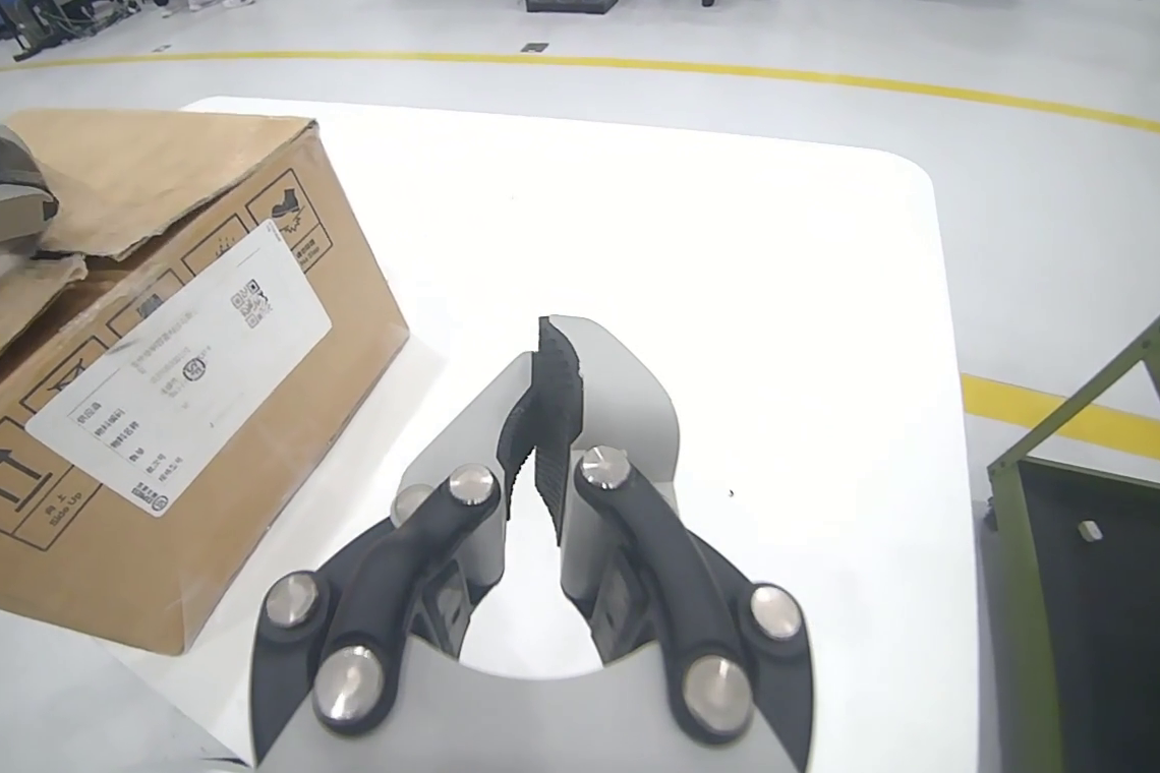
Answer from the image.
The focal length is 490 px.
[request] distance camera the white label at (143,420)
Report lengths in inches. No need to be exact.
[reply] 7 in
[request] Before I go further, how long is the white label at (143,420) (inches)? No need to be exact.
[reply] 5 in
